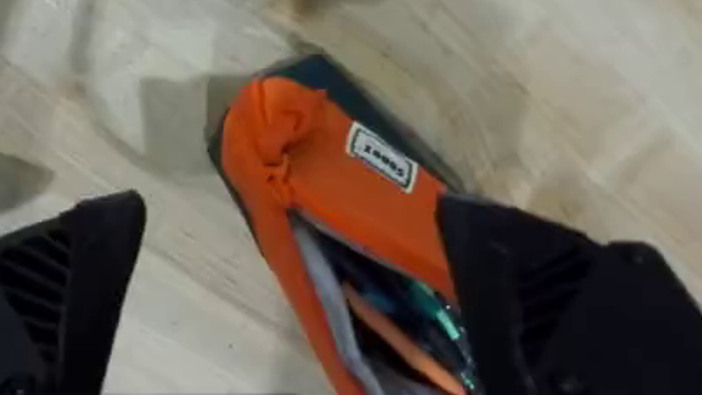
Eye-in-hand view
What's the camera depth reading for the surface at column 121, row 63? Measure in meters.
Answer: 0.297
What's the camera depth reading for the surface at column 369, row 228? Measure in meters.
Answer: 0.248
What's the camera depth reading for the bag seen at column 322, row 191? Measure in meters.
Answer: 0.248
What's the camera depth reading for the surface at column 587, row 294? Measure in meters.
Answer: 0.133
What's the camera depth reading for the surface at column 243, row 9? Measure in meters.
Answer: 0.295
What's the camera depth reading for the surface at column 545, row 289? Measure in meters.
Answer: 0.142
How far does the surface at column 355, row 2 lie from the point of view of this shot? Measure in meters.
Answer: 0.301
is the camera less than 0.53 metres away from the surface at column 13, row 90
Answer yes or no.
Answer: yes
